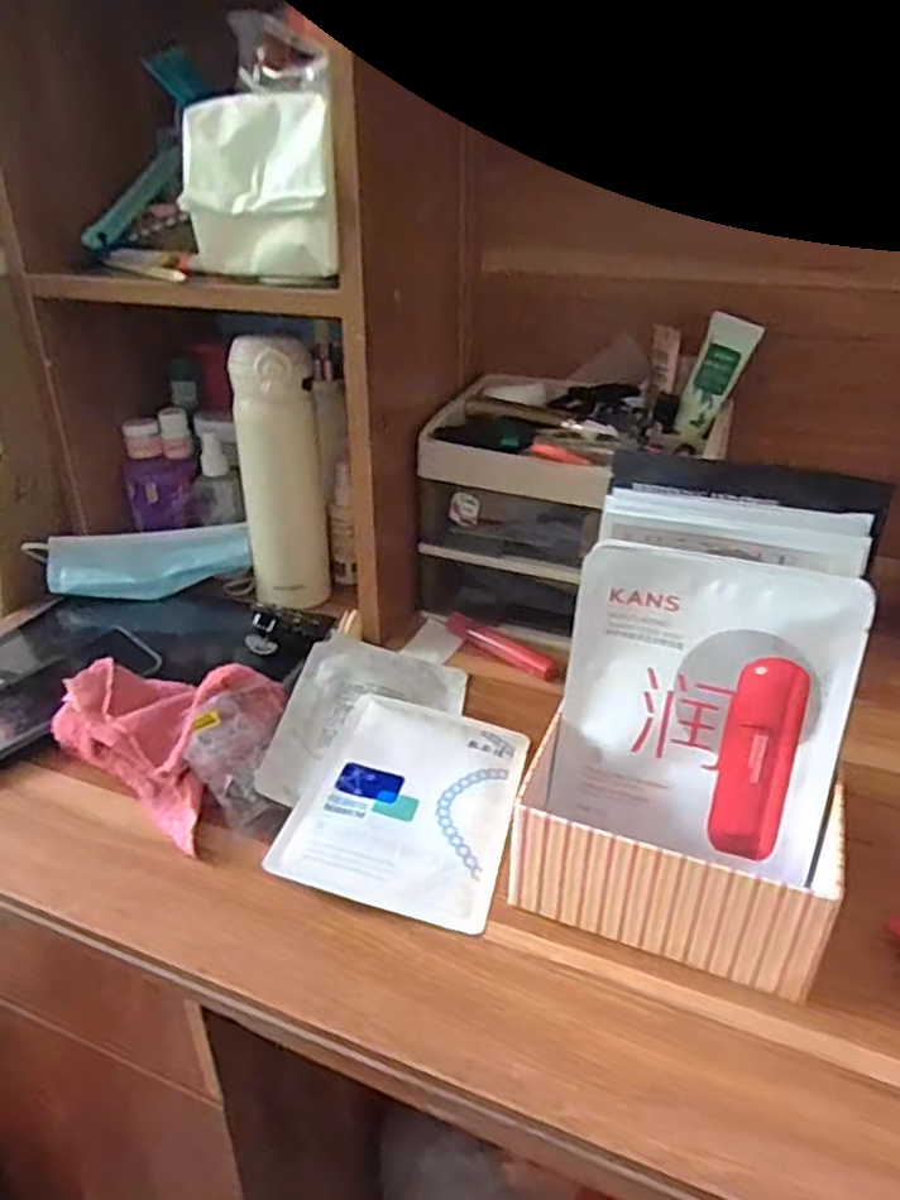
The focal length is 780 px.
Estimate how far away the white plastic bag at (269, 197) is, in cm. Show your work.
Edges: (262, 90), (262, 280)
Physical span: about 11.8 cm
Apparent span = 280 - 90 = 190 px
Depth = focal length * physical span / apparent span = 780 * 11.8 / 190 = 48.4 cm
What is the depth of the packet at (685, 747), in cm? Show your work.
Edges: (737, 559), (667, 850)
Physical span: about 15.3 cm
Apparent span = sqrt((737 - 667)^2 + (850 - 559)^2) = 299 px
Depth = focal length * physical span / apparent span = 780 * 15.3 / 299 = 39.9 cm
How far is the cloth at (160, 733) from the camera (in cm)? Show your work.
Edges: (54, 715), (202, 808)
Physical span: about 10.9 cm
Apparent span = sqrt((202 - 54)^2 + (808 - 715)^2) = 175 px
Depth = focal length * physical span / apparent span = 780 * 10.9 / 175 = 48.6 cm
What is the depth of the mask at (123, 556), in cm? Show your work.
Edges: (45, 572), (251, 558)
Physical span: about 17.8 cm
Apparent span = sqrt((251 - 45)^2 + (572 - 558)^2) = 206 px
Depth = focal length * physical span / apparent span = 780 * 17.8 / 206 = 67.4 cm
